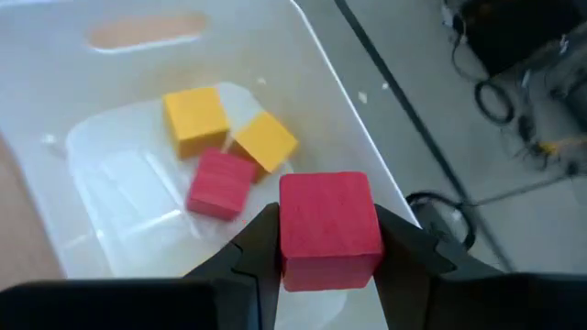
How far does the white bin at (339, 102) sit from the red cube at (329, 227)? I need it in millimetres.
83 mm
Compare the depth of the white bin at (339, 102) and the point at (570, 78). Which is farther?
the point at (570, 78)
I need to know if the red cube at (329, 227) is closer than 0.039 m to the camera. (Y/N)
N
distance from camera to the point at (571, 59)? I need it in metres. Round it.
2.09 m
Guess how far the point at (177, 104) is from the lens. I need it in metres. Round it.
0.16 m
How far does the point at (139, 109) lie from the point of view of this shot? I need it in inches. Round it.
7 in
